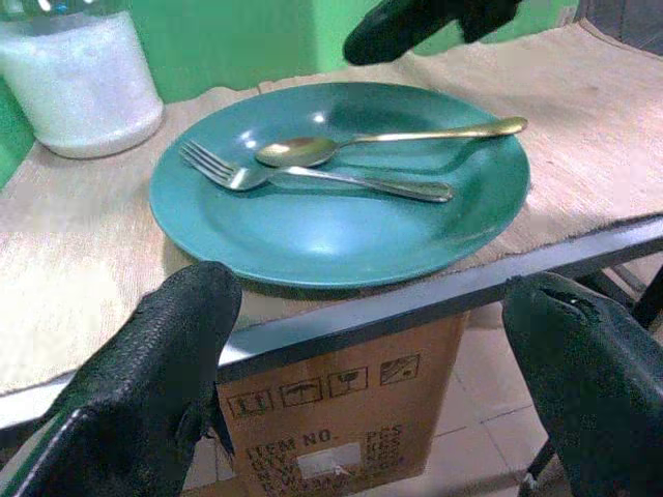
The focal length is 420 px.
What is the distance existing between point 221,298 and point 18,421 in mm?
156

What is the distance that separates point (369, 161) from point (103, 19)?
226 mm

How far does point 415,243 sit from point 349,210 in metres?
0.050

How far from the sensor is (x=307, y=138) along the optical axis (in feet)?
1.023

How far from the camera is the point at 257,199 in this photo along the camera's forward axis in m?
0.281

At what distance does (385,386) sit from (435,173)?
32.7 cm

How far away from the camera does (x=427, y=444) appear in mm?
713

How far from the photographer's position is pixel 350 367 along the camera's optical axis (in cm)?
47.3

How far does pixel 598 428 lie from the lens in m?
0.069

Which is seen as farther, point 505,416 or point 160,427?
point 505,416

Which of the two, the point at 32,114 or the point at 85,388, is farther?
the point at 32,114

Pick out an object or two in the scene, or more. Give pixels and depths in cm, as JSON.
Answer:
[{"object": "plate", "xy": [311, 227], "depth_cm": 25.9}]

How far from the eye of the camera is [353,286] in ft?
0.614

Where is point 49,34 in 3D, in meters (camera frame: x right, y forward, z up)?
(-0.198, 0.293, 0.151)

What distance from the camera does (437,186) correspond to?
0.270 metres

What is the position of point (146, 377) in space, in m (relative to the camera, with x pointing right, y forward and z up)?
(-0.027, 0.062, -0.019)

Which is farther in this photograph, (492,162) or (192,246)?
(492,162)

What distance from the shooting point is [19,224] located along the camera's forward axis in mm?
286
